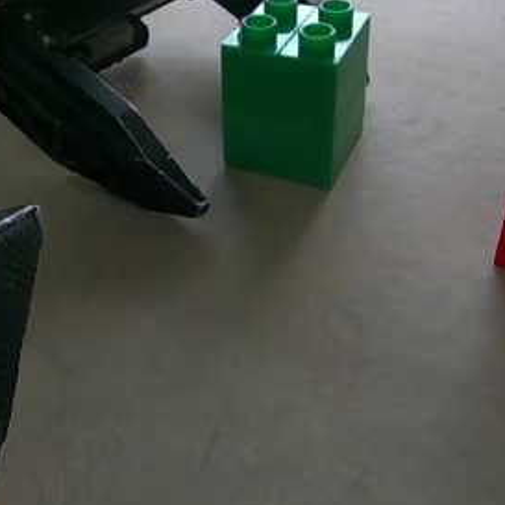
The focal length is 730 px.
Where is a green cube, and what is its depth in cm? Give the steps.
Position in the image: (295, 61)
Edges: (282, 176), (301, 6)
Apparent size = √((301 - 282)² + (176 - 6)²) = 171 px
True size ≈ 4.9 cm
Depth = focal length · true size / apparent size = 730 · 4.9 / 171 = 20.9 cm
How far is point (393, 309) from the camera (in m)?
0.171
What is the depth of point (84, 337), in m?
0.167
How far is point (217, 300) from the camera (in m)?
0.175
